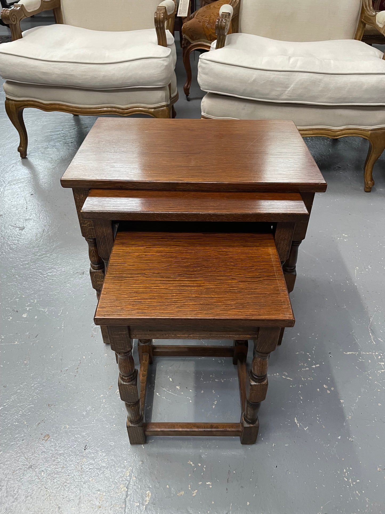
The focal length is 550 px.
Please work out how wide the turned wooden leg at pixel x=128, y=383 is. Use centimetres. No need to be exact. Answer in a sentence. The true width of the turned wooden leg at pixel x=128, y=383 is 4 cm.
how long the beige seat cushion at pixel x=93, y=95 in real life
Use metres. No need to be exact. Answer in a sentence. The overall length of the beige seat cushion at pixel x=93, y=95 works out to 0.63 m.
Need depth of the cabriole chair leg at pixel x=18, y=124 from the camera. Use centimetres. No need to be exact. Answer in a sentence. The camera sees the cabriole chair leg at pixel x=18, y=124 at a depth of 218 cm.
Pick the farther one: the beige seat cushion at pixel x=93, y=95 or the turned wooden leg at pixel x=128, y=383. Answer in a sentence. Depth comparison of the beige seat cushion at pixel x=93, y=95 and the turned wooden leg at pixel x=128, y=383: the farther is the beige seat cushion.
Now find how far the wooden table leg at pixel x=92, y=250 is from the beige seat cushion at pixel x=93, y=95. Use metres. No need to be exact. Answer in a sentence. Between the beige seat cushion at pixel x=93, y=95 and the wooden table leg at pixel x=92, y=250, the distance is 0.99 m.
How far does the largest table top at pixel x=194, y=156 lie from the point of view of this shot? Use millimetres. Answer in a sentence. The camera sees the largest table top at pixel x=194, y=156 at a depth of 1301 mm.
